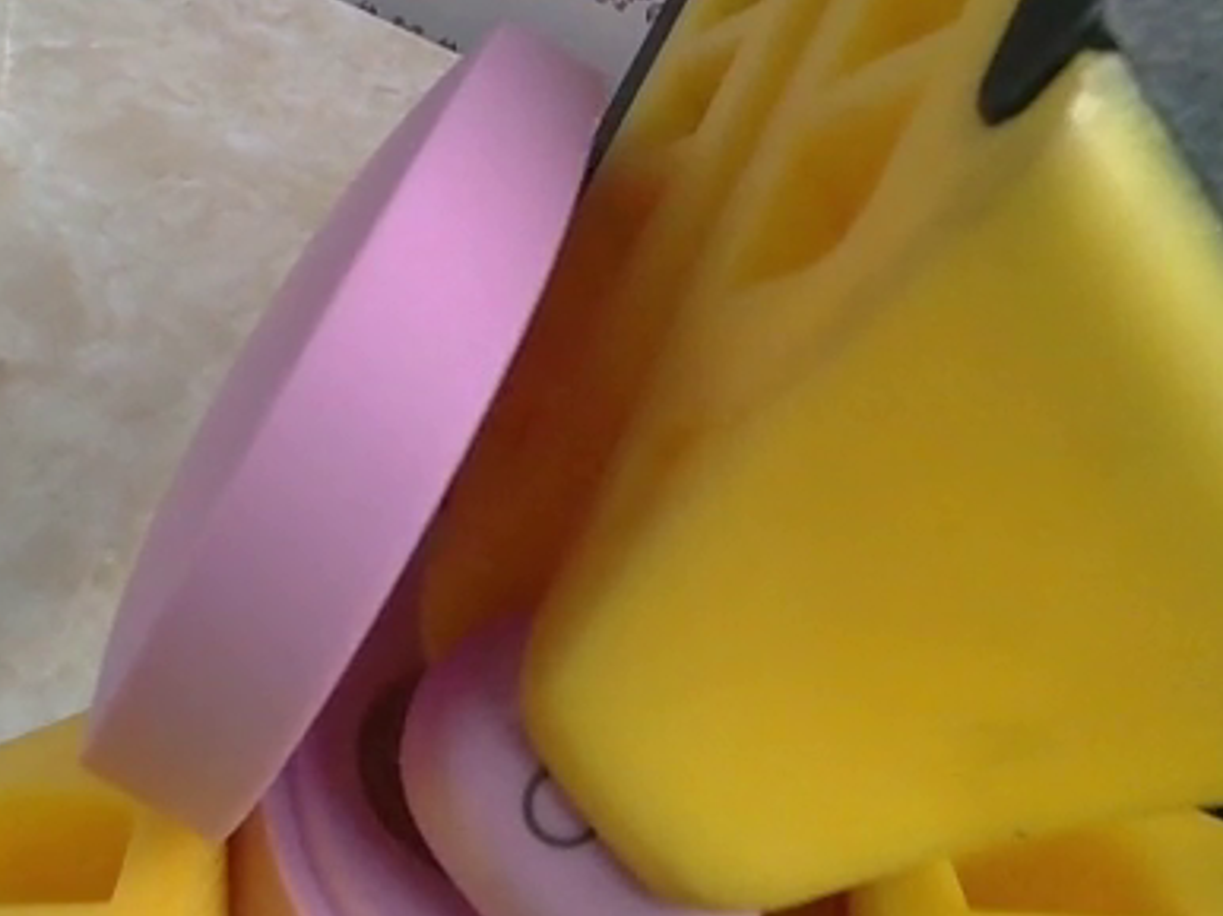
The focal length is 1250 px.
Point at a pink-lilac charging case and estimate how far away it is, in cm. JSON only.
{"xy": [350, 407], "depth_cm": 5.2}
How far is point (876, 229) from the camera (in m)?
0.054
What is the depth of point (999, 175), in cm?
4.7
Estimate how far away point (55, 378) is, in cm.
41.7
